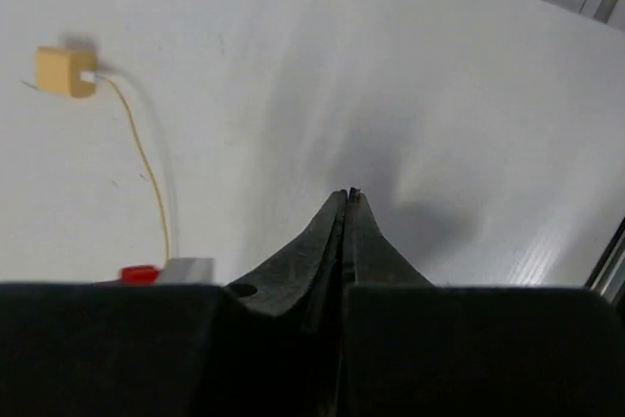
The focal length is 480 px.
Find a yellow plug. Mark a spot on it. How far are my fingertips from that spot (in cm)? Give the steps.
Where the fingertips would meet: pixel (347, 203), depth ≈ 14.9 cm
Yellow plug: pixel (59, 68), depth ≈ 41.1 cm
Forward = object depth − fingertip depth = 41.1 − 14.9 = 26.2 cm
Right of the fingertips ≈ -26.2 cm
Down from the fingertips ≈ -8.5 cm
Straight-line distance = √(forward² + right² + down²) = √(26.2² + (-26.2)² + (-8.5)²) = 38.0 cm
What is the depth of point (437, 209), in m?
0.354
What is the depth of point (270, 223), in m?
0.398
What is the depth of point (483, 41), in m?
0.329
